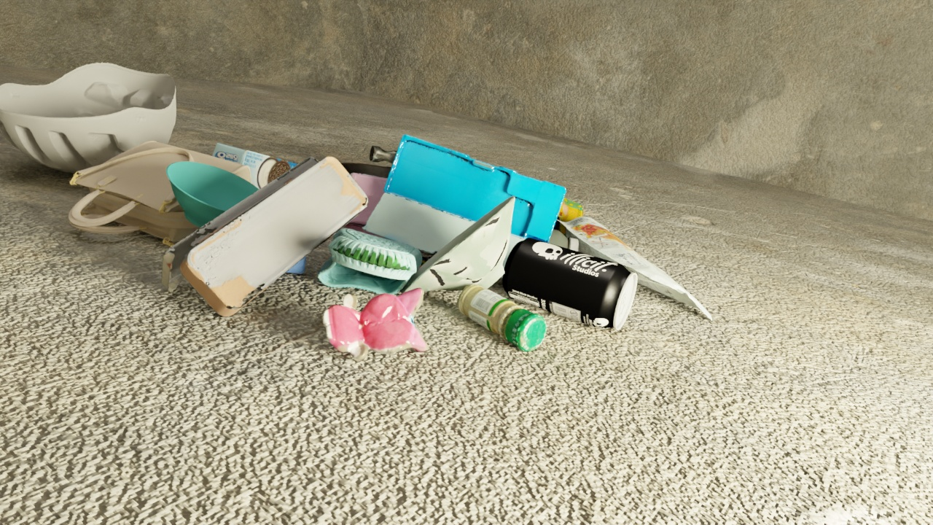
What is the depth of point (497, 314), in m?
0.703
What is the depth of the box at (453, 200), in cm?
93.1
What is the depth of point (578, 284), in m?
0.766
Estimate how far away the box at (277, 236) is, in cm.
71.8
